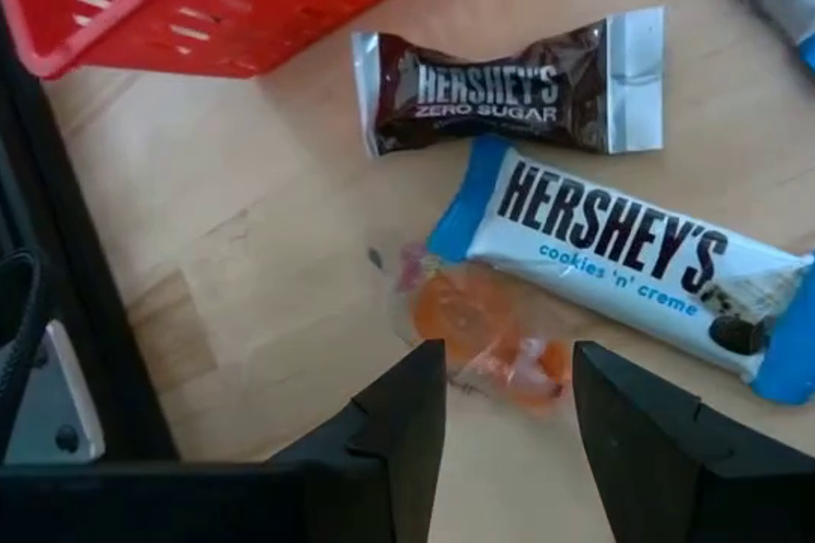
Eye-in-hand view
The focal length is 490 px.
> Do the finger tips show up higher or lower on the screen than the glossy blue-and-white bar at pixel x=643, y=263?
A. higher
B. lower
B
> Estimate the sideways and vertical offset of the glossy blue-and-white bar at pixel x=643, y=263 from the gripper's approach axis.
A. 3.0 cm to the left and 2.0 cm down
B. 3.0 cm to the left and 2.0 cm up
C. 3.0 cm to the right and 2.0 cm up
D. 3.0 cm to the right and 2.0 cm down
C
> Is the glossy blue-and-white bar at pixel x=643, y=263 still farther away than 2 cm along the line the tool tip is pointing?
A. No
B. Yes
A
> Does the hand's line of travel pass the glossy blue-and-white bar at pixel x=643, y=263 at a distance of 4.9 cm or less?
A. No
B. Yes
B
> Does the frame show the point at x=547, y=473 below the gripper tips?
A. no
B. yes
B
